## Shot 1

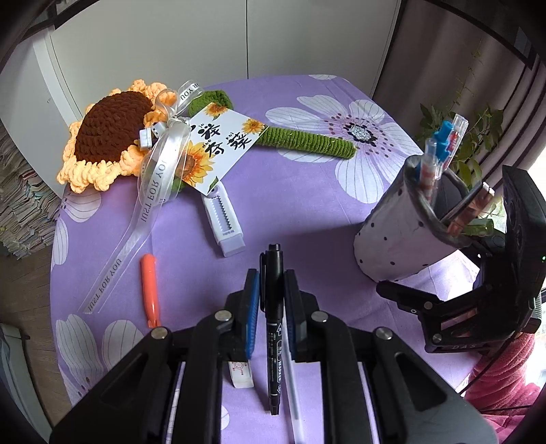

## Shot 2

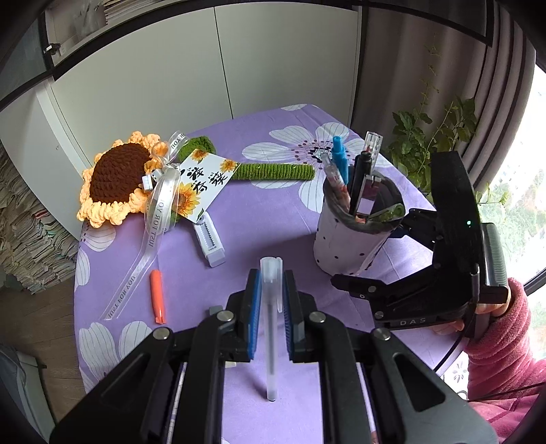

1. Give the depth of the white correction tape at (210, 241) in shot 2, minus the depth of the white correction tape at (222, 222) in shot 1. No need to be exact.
6 centimetres
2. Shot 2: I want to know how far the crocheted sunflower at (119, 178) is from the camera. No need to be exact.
25 centimetres
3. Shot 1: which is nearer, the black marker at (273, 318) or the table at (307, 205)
the black marker
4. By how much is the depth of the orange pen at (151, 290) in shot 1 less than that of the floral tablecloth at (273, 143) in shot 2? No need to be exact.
22 centimetres
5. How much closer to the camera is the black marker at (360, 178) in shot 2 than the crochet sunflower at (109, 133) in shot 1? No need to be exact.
5 centimetres
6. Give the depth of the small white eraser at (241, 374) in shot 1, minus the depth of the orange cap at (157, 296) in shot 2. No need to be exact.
-8 centimetres
